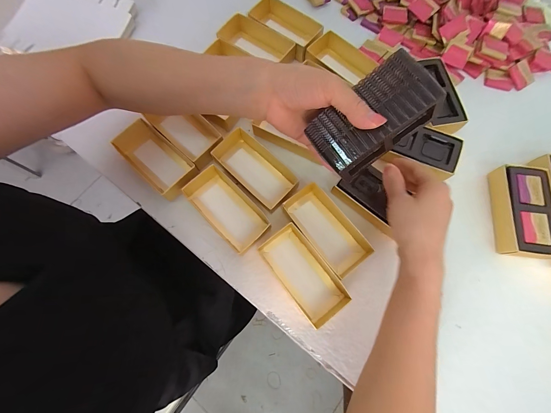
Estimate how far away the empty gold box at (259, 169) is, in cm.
35.1
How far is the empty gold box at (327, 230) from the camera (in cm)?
33.4
